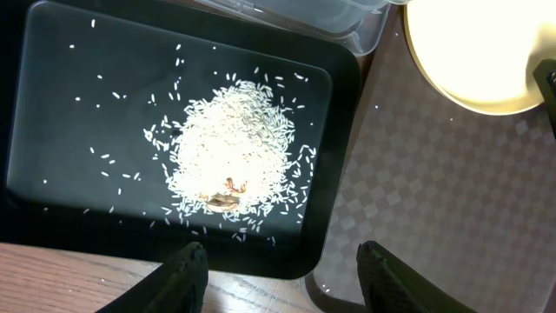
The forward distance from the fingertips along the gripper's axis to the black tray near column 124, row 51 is 16.5 centimetres.
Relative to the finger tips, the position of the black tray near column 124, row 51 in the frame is higher.
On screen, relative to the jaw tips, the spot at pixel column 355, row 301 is lower.
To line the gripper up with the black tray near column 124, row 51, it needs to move 12.3 centimetres to the left.
